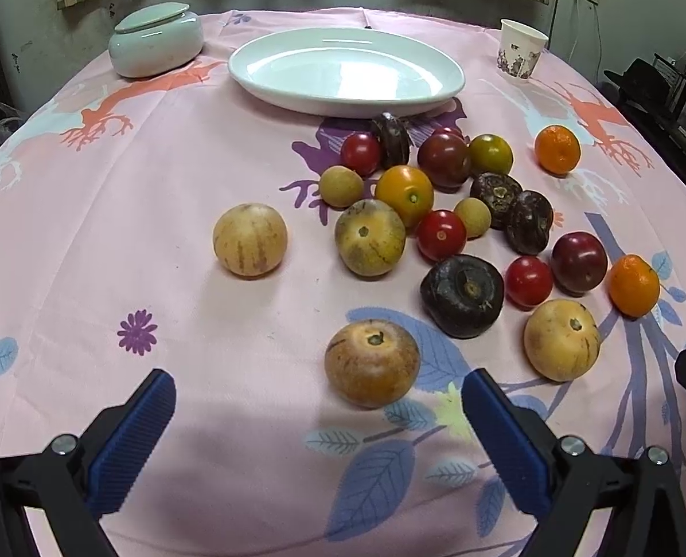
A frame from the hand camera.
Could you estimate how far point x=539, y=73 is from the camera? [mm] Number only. 436
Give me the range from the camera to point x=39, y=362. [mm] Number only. 144
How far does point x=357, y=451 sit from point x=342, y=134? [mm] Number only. 240
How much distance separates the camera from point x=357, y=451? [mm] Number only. 143
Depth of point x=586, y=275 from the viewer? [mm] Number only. 185
